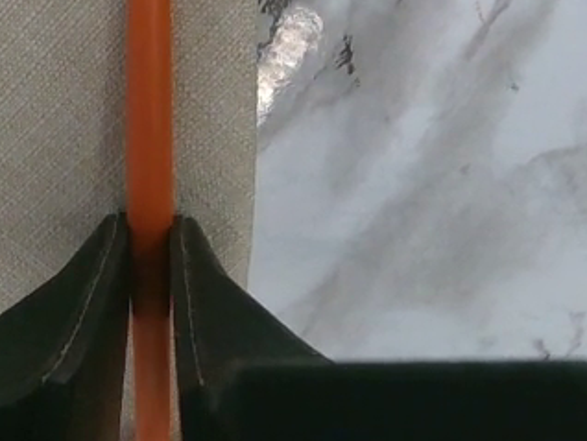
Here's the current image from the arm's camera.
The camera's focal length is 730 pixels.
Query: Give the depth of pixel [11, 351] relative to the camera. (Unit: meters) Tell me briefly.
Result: Looks like 0.078 meters.
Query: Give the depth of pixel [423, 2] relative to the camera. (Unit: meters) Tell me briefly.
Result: Looks like 0.143 meters.
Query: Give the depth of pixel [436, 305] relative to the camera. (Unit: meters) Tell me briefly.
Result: Looks like 0.180 meters.
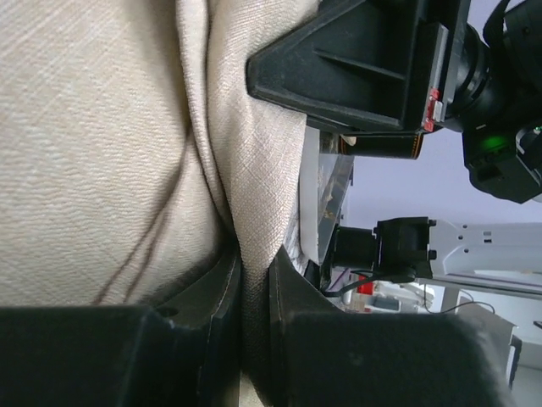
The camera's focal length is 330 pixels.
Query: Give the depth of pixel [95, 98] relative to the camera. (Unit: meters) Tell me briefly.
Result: Looks like 0.078 meters.
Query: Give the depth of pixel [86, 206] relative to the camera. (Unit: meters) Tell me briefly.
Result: Looks like 0.079 meters.
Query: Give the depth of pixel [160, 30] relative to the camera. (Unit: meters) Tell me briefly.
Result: Looks like 0.098 meters.
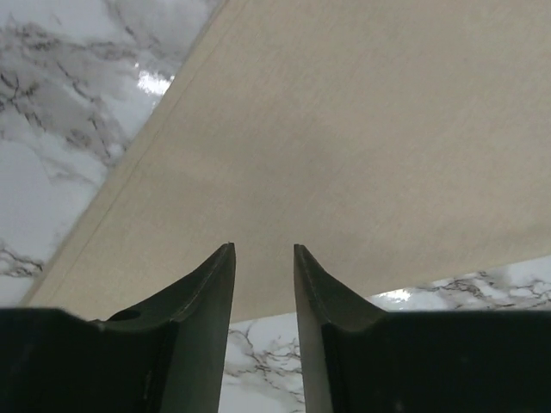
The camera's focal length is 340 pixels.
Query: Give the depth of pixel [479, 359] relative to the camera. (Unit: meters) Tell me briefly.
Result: Looks like 0.031 meters.
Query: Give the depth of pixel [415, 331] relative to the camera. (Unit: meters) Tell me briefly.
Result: Looks like 0.033 meters.
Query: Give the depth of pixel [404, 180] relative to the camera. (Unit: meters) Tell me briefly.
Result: Looks like 0.266 meters.
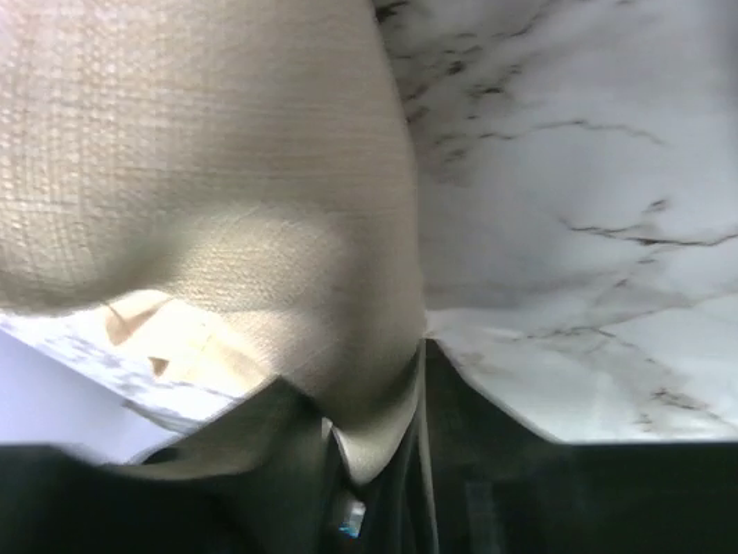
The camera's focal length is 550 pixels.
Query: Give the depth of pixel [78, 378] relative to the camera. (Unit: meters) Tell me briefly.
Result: Looks like 0.660 meters.
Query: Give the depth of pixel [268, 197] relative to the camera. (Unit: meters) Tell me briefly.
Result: Looks like 0.082 meters.
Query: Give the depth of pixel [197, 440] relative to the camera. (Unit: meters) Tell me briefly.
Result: Looks like 0.084 meters.
